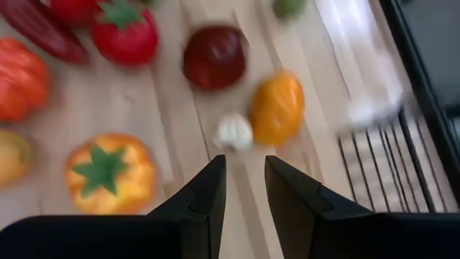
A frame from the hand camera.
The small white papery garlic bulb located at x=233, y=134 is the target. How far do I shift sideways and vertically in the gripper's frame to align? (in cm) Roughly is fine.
1 cm left / 4 cm down

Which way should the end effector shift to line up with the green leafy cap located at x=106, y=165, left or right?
left

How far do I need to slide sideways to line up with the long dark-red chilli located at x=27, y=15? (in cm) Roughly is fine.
21 cm left

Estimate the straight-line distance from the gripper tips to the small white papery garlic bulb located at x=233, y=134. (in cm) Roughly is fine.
14 cm

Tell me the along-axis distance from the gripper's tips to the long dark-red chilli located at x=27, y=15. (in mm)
161 mm

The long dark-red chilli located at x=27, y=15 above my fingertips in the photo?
yes

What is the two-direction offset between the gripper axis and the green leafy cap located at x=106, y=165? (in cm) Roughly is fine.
12 cm left / 4 cm down

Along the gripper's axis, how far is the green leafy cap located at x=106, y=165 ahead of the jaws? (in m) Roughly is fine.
0.08 m

